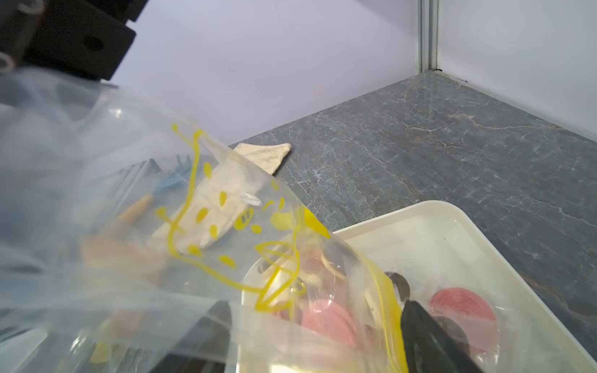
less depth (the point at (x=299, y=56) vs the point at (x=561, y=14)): point at (x=561, y=14)
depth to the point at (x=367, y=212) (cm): 29.5
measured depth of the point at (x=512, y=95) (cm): 37.0
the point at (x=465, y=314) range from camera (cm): 17.4
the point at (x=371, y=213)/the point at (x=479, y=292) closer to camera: point at (x=479, y=292)
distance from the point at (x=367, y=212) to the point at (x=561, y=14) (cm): 33.1
